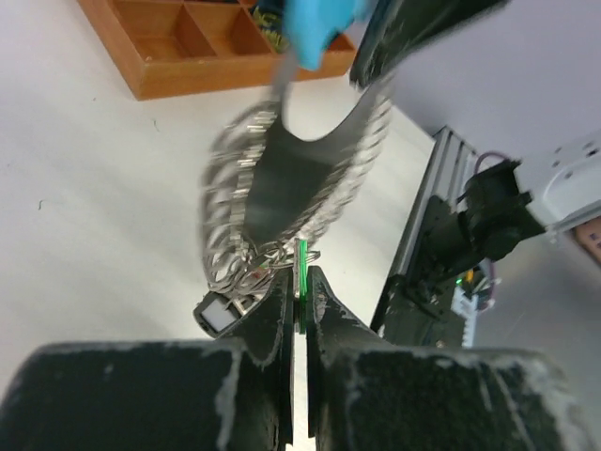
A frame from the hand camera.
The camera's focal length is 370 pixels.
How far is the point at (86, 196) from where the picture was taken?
about 0.308 meters
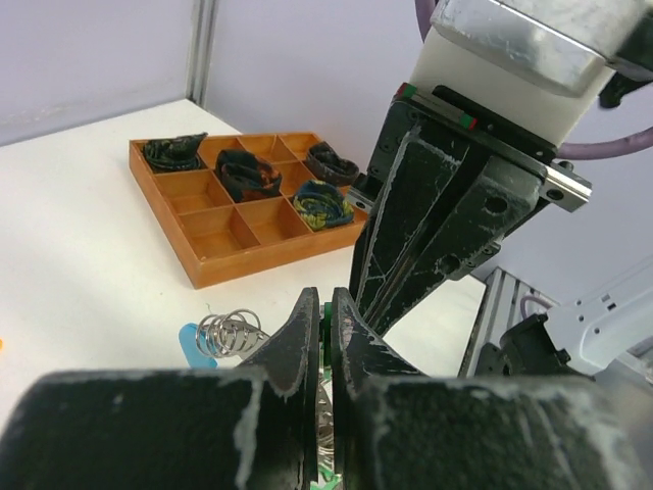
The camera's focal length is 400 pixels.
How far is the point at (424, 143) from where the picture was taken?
about 0.133 meters
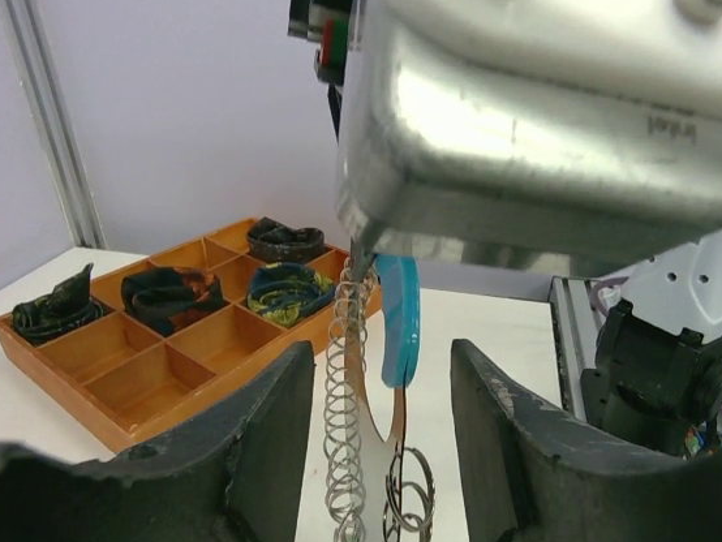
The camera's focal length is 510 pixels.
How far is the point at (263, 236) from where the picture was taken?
about 0.658 meters
